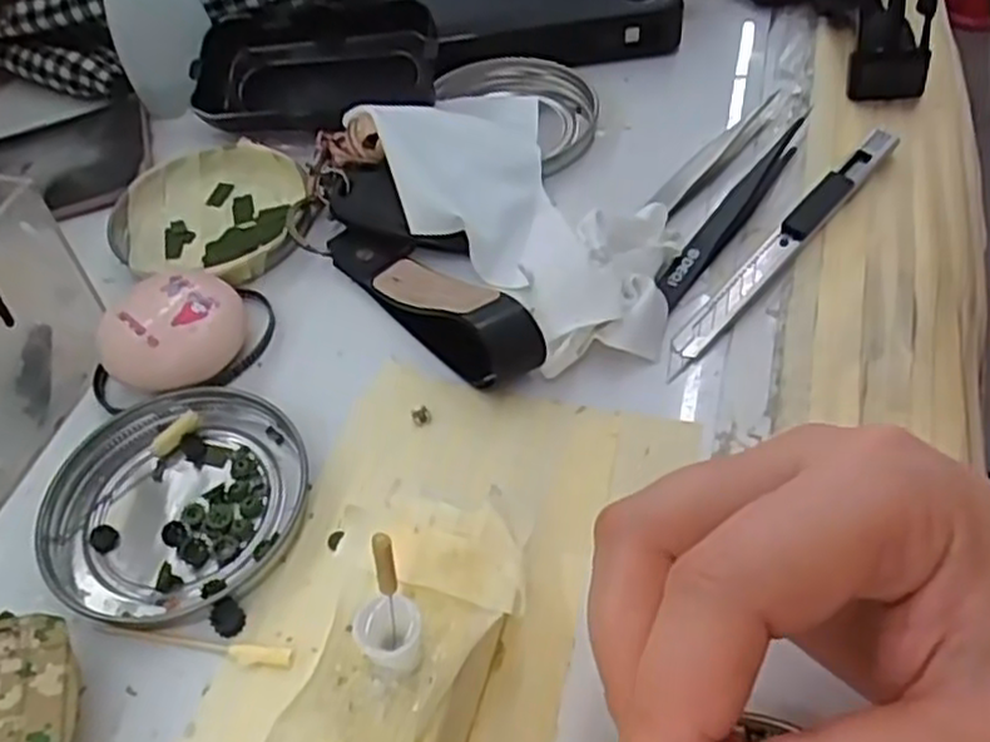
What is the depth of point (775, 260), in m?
0.292
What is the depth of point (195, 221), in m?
0.334
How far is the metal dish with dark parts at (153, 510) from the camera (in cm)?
25.6
